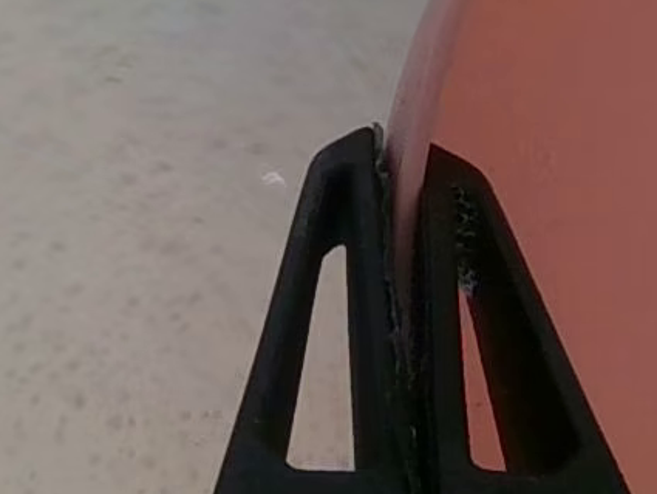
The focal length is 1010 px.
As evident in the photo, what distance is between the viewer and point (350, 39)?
0.313 meters

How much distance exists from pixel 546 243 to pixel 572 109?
23 millimetres

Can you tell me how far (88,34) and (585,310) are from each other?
0.189 m

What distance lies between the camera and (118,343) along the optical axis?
1.001ft

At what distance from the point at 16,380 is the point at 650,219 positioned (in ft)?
0.649

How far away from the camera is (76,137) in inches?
11.90

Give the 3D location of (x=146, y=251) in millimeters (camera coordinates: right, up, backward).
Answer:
(-55, -1, -305)

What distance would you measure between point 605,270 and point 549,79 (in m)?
0.035

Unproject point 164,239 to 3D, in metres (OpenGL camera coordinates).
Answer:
(-0.050, 0.003, -0.306)

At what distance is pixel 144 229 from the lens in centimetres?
30.5

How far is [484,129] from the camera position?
6.25 inches

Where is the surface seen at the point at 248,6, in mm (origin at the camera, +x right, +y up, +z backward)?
(-25, 74, -309)

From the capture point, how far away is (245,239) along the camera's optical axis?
30.9cm

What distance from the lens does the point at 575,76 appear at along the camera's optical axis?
0.168 metres

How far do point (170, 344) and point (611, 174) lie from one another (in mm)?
169

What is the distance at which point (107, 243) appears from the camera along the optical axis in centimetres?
30.4

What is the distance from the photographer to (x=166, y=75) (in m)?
0.306
